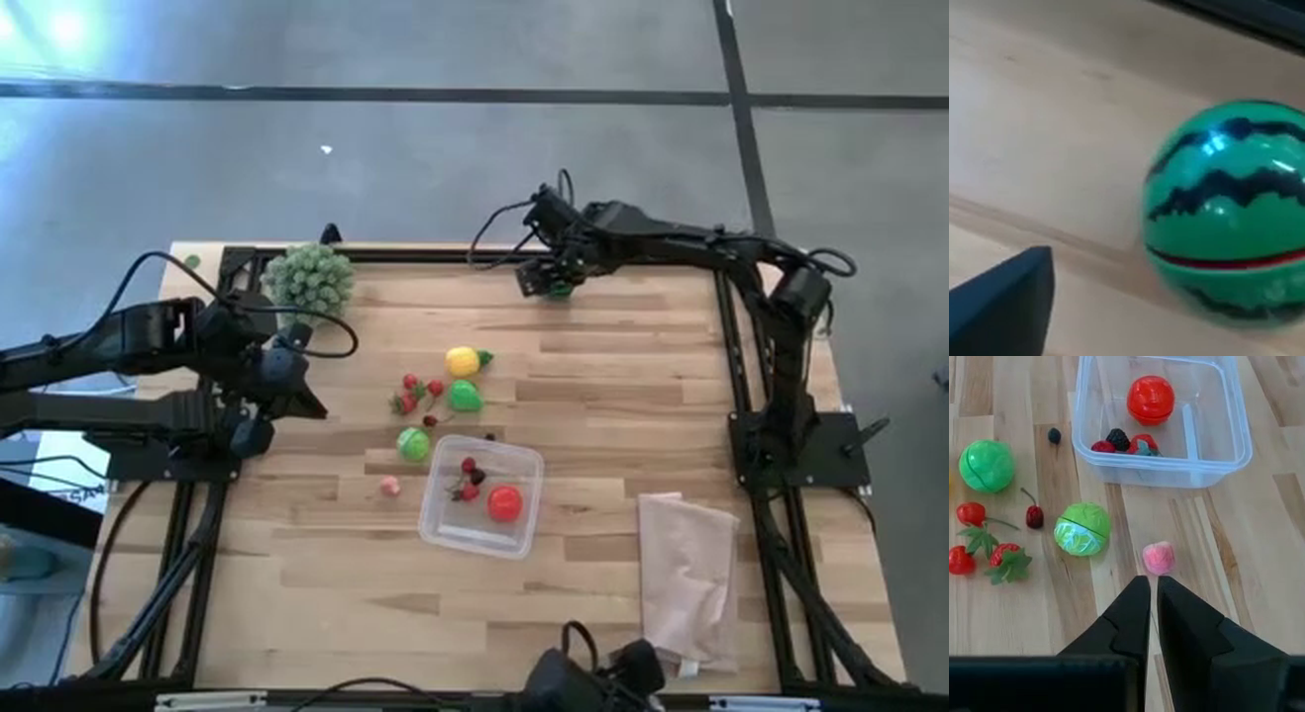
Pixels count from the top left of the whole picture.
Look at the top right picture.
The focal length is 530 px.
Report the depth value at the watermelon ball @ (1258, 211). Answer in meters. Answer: 0.116 meters
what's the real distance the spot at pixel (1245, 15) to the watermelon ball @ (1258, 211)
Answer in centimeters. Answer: 7.5 centimeters
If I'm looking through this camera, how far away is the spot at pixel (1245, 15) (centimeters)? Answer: 16.3 centimeters
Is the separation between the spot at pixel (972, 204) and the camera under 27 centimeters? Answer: Yes
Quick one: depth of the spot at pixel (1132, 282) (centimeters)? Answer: 18.2 centimeters
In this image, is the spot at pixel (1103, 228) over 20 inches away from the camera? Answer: No
